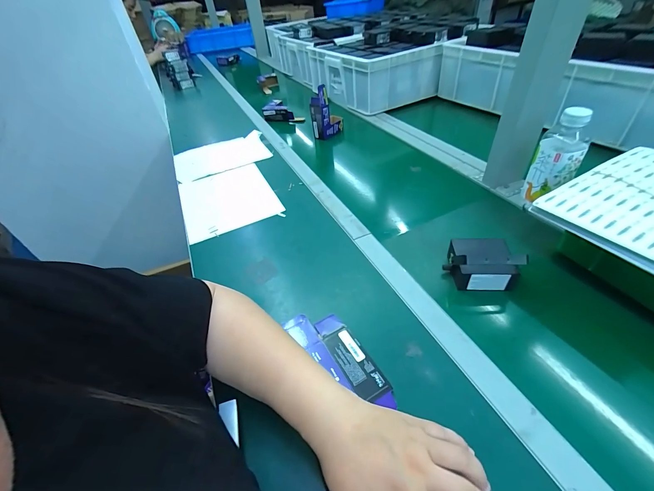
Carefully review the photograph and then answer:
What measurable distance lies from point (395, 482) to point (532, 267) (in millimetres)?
445

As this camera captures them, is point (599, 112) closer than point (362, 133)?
Yes

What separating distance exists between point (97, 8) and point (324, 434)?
1286 mm

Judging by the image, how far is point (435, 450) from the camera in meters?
0.253

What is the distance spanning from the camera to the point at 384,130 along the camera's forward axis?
967 mm

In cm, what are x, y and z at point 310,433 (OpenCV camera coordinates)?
(-1.4, 16.9, 27.0)

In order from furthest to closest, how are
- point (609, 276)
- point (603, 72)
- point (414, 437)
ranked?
point (603, 72), point (609, 276), point (414, 437)

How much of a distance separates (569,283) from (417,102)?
2.855 feet

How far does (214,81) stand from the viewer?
1535 mm

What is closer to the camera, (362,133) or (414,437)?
(414,437)

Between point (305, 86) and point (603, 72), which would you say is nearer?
point (603, 72)

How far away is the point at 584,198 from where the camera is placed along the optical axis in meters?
0.436

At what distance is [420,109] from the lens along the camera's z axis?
111.1 cm

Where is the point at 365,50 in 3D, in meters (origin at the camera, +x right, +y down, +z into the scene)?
(0.143, -0.728, 1.122)

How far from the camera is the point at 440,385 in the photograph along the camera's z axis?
373 mm

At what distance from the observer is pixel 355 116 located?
108.3 centimetres

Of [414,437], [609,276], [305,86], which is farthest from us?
[305,86]

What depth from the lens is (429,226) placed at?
1.988ft

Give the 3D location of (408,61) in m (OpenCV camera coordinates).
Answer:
(0.273, -0.614, 1.007)

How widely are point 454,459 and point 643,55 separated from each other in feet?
3.284

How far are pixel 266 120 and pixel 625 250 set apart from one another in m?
1.064

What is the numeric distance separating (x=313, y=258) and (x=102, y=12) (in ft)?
3.386

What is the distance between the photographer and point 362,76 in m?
0.978
